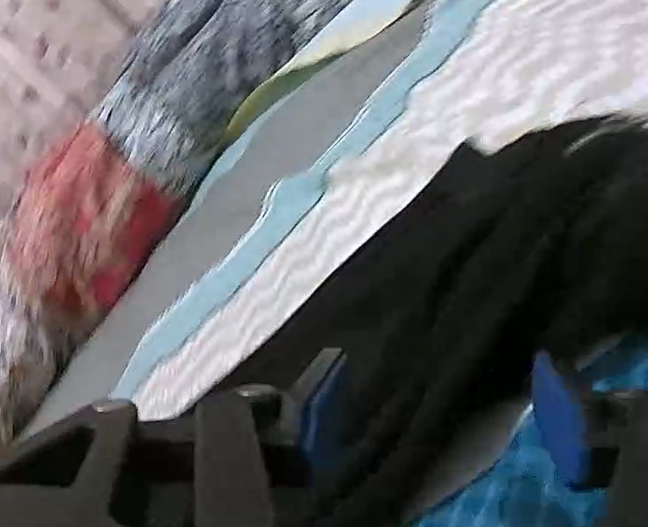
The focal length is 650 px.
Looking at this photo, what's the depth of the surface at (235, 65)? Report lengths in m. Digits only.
0.809
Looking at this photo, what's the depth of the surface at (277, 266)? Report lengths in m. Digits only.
0.483
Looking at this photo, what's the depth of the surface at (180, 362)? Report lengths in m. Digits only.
0.525
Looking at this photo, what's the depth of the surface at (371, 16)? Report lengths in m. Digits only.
0.680
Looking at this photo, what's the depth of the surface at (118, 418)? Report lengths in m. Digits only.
0.089
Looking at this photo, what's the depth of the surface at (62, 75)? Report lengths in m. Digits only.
1.352
